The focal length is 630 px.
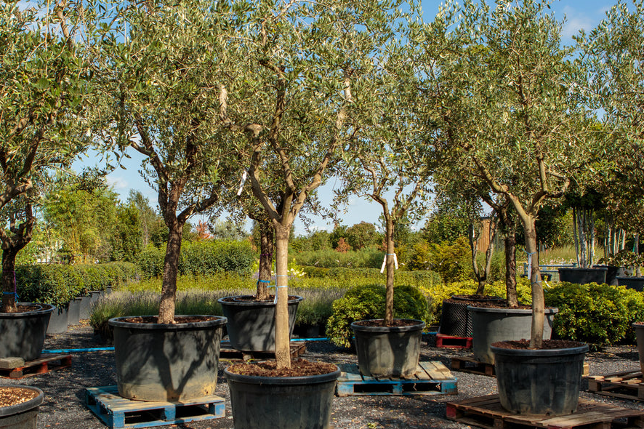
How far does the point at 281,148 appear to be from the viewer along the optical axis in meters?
6.62

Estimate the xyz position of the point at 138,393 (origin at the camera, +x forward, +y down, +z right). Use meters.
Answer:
(7.13, 2.06, -2.12)

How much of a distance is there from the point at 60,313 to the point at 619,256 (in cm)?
1192

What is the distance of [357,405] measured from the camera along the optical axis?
319 inches

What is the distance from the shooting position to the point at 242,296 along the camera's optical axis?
13.2m

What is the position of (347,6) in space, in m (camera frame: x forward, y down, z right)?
(6.57, -2.14, 0.24)

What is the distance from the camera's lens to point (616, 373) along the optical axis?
31.6ft

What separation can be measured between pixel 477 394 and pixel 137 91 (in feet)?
20.1

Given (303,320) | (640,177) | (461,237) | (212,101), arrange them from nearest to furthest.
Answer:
(212,101)
(640,177)
(303,320)
(461,237)

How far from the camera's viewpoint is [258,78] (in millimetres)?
6273

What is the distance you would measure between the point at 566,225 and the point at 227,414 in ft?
103

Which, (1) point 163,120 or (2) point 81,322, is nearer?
(1) point 163,120

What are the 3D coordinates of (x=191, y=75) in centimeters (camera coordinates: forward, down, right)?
(667, -148, -140)

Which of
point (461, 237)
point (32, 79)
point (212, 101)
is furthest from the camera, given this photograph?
point (461, 237)

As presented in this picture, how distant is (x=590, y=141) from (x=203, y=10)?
5284 mm

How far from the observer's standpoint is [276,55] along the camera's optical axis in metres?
6.22

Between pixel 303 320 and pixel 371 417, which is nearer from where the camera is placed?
pixel 371 417

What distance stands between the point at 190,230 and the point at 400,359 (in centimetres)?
3117

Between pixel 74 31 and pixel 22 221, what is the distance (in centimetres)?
584

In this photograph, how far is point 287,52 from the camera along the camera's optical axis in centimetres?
627

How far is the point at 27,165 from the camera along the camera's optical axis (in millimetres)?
4828

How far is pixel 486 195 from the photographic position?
11278 mm

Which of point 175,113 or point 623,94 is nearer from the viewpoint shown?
point 175,113
